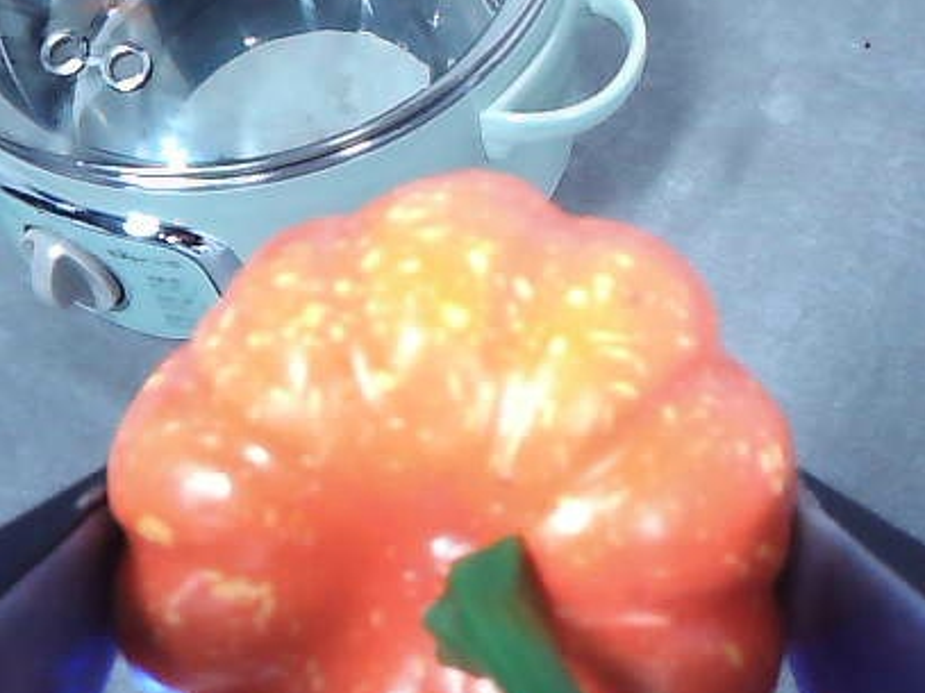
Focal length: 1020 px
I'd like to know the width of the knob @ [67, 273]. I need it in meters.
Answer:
My estimate is 0.036 m.
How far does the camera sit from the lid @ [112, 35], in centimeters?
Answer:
About 46.8 cm from the camera.
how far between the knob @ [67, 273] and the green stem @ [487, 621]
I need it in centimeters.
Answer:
Looks like 30.2 cm.
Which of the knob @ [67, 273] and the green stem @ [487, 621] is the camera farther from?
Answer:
The knob is farther.
